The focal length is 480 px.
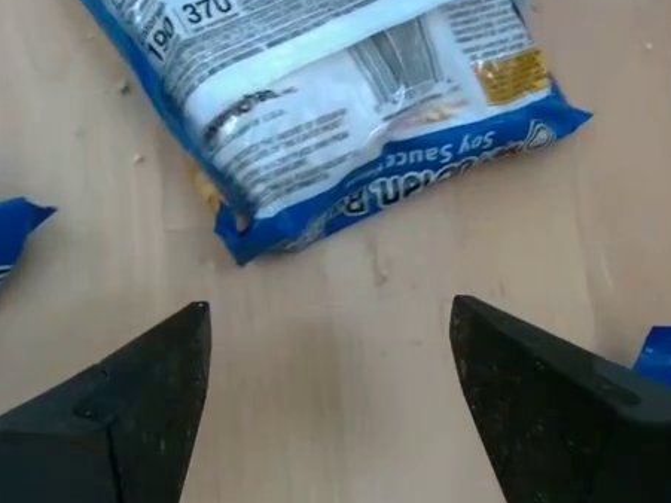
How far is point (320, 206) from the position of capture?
13.0 centimetres

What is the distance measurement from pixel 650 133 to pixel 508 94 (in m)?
0.081

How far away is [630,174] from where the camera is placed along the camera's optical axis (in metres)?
0.190

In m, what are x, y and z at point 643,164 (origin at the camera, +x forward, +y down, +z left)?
(0.193, -0.033, -0.115)

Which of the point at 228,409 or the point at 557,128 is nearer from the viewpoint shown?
the point at 228,409

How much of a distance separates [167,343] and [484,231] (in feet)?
0.389

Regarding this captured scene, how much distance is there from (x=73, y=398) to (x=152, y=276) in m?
0.072

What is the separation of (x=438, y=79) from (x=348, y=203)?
0.144 ft

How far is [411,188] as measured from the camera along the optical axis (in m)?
0.148

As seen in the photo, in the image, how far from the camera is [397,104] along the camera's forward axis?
0.445 feet

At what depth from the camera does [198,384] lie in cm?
9.1

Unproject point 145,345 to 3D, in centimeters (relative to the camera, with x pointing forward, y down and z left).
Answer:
(7.8, 1.6, 3.2)

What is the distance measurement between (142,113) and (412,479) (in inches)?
5.28

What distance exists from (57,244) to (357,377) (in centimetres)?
9.3

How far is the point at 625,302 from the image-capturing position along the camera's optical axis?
0.181 meters

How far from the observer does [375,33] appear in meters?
0.135

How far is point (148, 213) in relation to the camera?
132 mm

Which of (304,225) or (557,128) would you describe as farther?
(557,128)

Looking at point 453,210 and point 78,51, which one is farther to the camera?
point 453,210

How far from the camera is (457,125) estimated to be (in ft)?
0.476

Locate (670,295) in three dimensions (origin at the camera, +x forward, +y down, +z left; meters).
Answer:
(0.188, 0.016, -0.120)
